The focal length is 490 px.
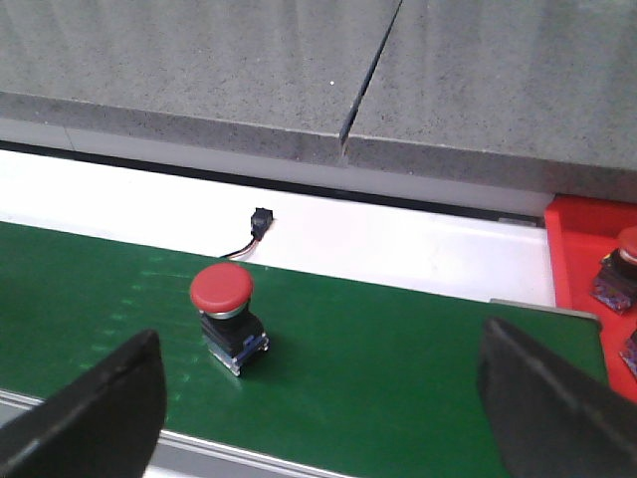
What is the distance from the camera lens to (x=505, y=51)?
24.77 inches

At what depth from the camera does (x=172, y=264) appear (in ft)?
1.334

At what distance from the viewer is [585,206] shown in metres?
0.490

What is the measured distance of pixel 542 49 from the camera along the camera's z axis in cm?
63.2

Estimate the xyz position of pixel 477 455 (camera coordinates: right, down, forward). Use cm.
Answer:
(9.6, 13.5, 29.3)

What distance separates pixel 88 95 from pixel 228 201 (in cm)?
20.1

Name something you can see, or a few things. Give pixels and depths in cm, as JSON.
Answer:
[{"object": "red button", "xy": [227, 317], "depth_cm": 29.4}, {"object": "red tray", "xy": [592, 289], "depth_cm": 45.3}]

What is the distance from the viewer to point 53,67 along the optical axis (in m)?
0.620

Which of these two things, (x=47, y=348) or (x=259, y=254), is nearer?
(x=47, y=348)

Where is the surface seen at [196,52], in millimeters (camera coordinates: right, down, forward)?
(-155, -229, 643)

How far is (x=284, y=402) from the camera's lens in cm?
31.9

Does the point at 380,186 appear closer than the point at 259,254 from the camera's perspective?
No

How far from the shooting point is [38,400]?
32.5cm

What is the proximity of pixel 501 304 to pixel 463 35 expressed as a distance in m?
0.439

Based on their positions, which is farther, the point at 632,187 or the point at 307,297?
the point at 632,187

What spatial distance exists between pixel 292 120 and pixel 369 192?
123 millimetres

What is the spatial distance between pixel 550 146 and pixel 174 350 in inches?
15.20

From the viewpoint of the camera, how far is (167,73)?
603 mm
